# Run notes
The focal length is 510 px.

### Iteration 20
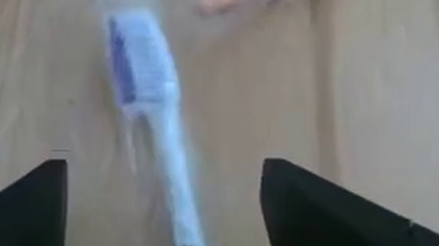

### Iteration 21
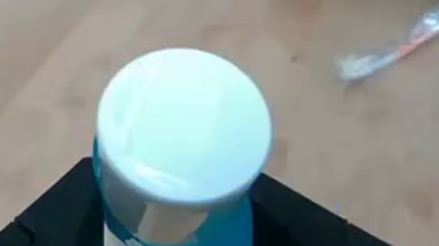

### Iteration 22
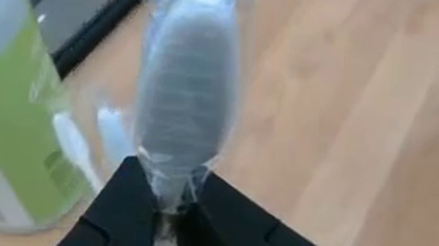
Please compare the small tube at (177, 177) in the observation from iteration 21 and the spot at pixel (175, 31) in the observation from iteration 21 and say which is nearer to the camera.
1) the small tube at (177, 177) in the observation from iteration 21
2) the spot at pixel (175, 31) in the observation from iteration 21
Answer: 1
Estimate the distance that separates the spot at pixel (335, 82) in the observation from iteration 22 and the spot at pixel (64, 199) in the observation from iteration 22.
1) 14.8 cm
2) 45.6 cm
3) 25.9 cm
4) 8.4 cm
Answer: 3
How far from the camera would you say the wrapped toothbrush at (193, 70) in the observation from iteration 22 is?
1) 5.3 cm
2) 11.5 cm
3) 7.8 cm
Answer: 3
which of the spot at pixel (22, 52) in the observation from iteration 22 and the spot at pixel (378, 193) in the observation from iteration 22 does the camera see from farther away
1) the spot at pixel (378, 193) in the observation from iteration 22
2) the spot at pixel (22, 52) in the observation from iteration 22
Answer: 1
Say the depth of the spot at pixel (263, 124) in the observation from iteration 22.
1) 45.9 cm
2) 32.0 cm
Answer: 1
